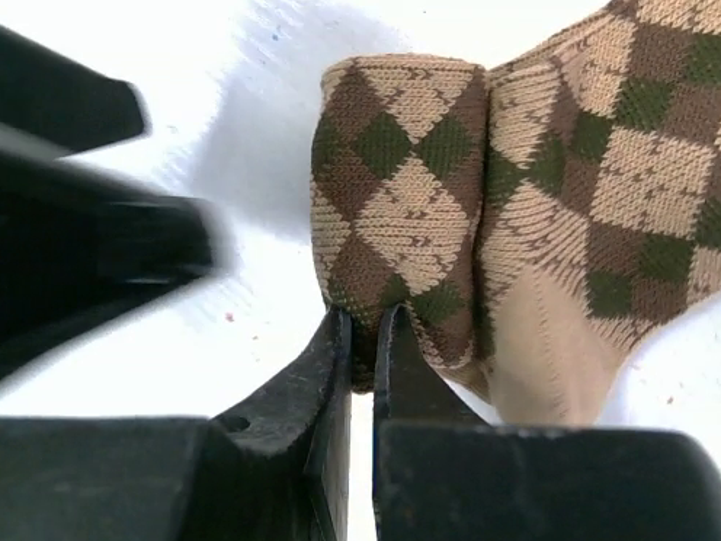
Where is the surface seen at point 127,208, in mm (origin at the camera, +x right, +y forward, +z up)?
(-34, 85, 9)

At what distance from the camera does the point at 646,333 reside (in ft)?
0.487

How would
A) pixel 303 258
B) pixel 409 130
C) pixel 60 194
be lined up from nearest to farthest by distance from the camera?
pixel 60 194
pixel 409 130
pixel 303 258

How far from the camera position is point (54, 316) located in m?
0.086

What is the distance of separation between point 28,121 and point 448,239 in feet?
0.324

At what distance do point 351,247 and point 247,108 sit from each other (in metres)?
0.073

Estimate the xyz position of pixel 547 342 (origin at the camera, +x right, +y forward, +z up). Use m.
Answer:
(0.046, 0.140, -0.018)

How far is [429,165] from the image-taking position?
0.128 meters

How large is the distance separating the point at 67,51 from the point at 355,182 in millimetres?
132

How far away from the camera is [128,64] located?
0.190 meters

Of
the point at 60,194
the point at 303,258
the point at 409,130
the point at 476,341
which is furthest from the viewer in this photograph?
the point at 303,258

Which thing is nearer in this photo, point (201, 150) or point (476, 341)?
point (476, 341)

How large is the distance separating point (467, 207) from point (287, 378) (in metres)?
0.061

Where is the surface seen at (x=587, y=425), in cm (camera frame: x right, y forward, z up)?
(6.0, 14.8, -4.1)

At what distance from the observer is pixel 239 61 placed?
17.7 centimetres

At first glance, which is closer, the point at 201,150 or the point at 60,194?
the point at 60,194

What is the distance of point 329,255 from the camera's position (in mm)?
134

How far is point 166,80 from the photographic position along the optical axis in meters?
0.187

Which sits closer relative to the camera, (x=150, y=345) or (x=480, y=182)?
(x=480, y=182)

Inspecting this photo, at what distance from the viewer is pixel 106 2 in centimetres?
18.9

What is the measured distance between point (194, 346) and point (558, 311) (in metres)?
0.124

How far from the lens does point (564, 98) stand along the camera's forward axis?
0.444ft

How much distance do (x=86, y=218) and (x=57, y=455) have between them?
0.056 m
